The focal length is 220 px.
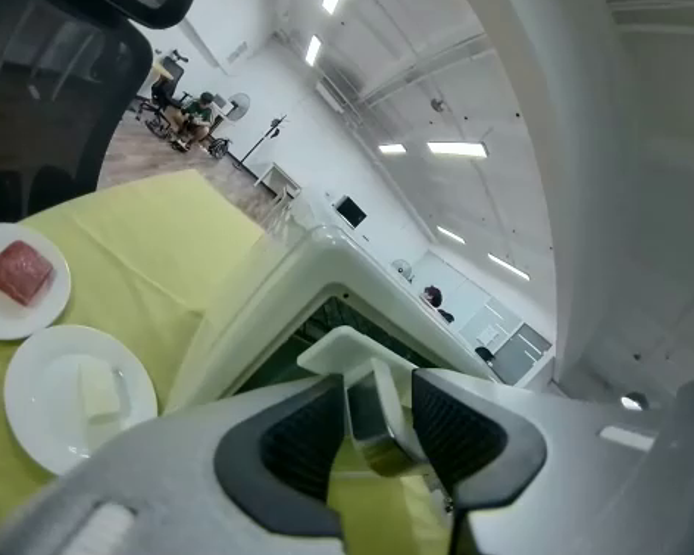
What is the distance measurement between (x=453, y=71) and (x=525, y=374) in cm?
575.6

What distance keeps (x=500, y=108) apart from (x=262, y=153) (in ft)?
15.966

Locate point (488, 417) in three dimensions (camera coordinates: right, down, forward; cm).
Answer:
(4.6, 4.8, 5.9)

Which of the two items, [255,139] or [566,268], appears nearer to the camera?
[566,268]

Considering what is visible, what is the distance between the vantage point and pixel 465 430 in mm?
70

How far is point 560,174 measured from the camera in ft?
2.975

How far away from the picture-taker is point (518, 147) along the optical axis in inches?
90.83

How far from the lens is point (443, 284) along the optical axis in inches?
221.64

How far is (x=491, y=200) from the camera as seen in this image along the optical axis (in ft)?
11.995

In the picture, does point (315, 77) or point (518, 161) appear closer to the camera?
point (518, 161)

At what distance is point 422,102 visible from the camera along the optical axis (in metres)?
3.147

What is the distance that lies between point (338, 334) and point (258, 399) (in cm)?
4.7

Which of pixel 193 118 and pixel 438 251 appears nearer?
pixel 193 118

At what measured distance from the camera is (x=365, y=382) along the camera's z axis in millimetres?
112

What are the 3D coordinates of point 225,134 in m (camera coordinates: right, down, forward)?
(-2.834, -3.143, 4.233)

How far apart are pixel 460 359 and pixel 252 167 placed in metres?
5.798

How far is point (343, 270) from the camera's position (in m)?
0.116

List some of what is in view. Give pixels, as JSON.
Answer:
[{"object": "pink slab", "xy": [8, 277]}, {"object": "pale block", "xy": [99, 389]}]
